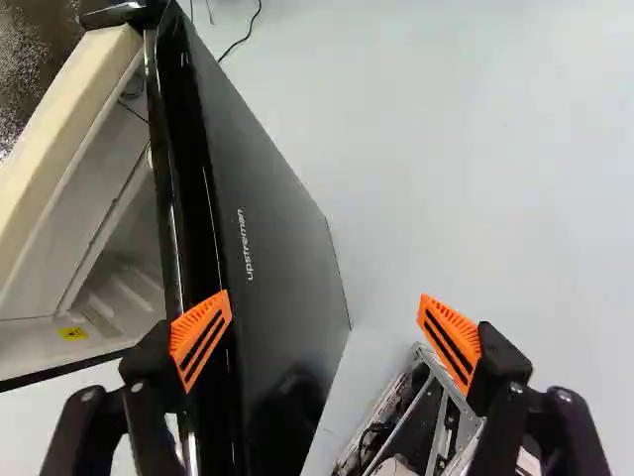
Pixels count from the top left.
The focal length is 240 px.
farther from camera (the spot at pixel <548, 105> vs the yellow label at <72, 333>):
the spot at pixel <548, 105>
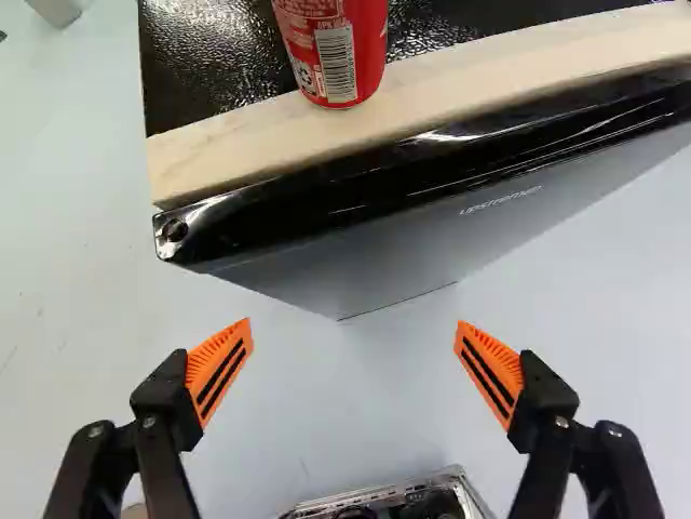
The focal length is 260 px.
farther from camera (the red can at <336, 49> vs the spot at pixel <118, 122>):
the spot at pixel <118, 122>
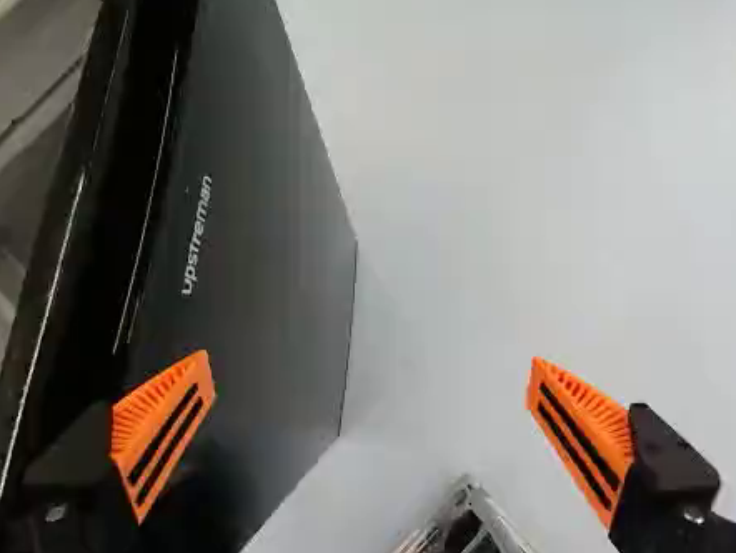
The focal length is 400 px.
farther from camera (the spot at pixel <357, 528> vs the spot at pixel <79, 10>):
the spot at pixel <357, 528>
